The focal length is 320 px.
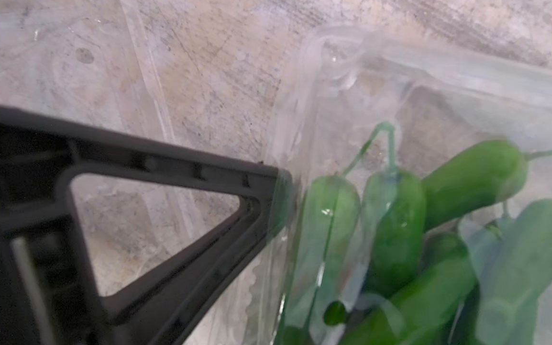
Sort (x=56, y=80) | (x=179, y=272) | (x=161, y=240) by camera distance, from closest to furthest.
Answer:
(x=179, y=272) → (x=161, y=240) → (x=56, y=80)

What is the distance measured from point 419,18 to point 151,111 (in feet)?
0.502

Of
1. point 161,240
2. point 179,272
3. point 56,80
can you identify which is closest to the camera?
point 179,272

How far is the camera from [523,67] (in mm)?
176

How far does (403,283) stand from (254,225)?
53mm

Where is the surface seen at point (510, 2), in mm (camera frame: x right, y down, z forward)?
(132, -88, 186)

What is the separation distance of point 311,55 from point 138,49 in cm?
9.3

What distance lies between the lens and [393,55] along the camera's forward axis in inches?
7.02

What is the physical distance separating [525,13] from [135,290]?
232 mm

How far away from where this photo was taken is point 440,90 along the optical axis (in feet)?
0.568

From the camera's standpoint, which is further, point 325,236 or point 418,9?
point 418,9

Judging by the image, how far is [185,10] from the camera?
18.6 cm

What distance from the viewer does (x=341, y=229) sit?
0.101m

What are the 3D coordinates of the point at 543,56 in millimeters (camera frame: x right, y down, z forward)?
(146, -58, 178)

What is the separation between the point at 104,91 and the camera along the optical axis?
17.5 centimetres

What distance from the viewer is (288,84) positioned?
17.5 centimetres

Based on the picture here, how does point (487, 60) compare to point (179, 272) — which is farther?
point (487, 60)

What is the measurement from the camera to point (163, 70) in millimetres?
177

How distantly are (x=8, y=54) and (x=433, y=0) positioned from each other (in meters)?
0.234

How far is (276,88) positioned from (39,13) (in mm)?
137

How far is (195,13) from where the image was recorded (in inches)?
7.31

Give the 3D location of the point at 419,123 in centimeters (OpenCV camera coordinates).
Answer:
(7.5, -2.3, 16.9)

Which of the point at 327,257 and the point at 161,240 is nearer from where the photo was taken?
the point at 327,257
